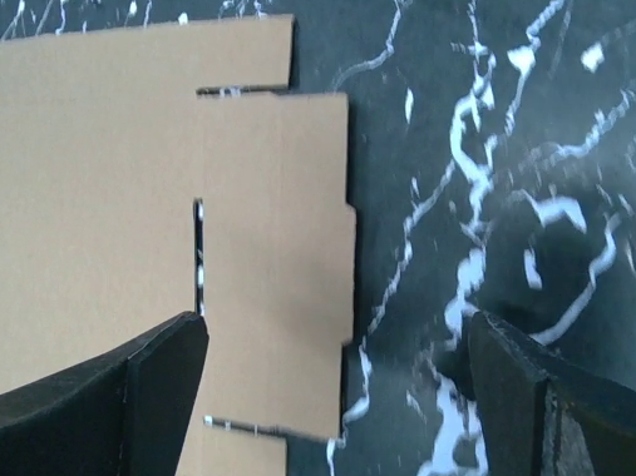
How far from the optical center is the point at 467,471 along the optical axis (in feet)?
0.598

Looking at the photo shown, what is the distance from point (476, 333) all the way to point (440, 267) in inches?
2.05

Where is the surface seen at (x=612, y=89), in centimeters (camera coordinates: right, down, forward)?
(9.0, -4.5, 16.0)

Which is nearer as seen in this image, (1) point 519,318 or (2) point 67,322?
(1) point 519,318

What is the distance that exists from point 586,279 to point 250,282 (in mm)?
122

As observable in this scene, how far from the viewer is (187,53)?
224mm

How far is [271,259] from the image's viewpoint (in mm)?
211

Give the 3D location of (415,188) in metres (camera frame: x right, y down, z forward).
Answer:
(0.034, -0.017, 0.187)

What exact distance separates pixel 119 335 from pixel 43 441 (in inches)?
7.01

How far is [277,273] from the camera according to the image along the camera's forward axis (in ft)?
0.690

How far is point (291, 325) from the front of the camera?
0.209m

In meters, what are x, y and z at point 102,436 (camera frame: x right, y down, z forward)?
(-0.035, 0.033, 0.090)

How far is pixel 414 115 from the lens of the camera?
187 millimetres

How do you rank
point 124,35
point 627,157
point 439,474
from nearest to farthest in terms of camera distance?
1. point 627,157
2. point 439,474
3. point 124,35

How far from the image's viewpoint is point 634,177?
6.21 inches

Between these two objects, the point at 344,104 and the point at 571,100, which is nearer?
the point at 571,100

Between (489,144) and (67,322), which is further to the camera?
(67,322)

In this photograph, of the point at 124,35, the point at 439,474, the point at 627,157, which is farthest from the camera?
the point at 124,35

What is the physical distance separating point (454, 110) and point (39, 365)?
0.732ft

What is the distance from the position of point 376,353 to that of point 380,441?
0.033m

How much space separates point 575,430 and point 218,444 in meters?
0.179

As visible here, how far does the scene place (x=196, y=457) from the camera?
23.0 centimetres

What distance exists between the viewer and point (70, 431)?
81 mm
